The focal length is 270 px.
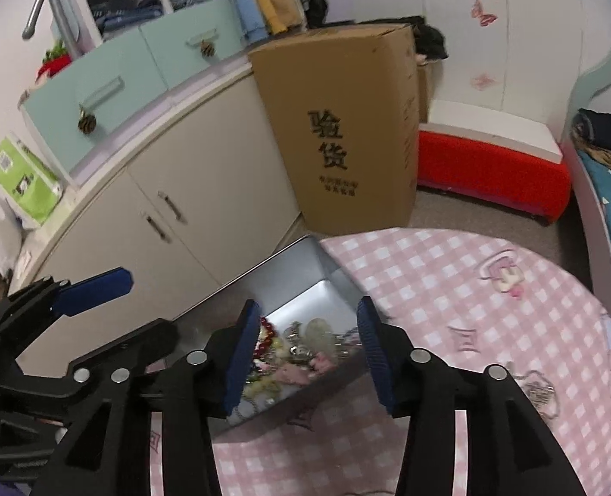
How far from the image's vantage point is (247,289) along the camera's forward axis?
19.8cm

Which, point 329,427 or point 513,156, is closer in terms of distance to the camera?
point 329,427

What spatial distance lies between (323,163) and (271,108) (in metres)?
0.258

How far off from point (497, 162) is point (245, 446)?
117.7 cm

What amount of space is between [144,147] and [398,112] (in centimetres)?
65.4

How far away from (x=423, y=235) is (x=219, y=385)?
23.5 centimetres

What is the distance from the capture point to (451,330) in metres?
0.185

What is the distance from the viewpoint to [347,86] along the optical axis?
0.597 meters

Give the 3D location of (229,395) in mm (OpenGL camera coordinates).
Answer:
(-23, -44, -69)

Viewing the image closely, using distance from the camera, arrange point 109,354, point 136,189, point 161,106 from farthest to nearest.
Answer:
1. point 161,106
2. point 136,189
3. point 109,354

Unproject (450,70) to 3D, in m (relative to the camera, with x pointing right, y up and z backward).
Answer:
(0.683, 0.834, -0.910)

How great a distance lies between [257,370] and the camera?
19.5cm

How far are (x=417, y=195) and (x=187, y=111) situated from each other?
106.8cm

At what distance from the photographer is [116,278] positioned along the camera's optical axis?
0.135 metres

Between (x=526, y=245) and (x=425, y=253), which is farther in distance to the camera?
(x=526, y=245)

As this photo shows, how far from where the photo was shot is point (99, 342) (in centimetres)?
50.4

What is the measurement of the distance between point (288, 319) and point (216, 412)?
6.51 inches

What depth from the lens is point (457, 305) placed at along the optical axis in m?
0.196

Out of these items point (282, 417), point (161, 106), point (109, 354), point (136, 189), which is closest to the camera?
point (109, 354)

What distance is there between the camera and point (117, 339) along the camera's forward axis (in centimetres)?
8.3

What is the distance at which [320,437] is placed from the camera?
6.33 inches

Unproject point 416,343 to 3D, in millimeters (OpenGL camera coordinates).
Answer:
(87, -76, -188)

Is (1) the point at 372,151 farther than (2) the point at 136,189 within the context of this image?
Yes
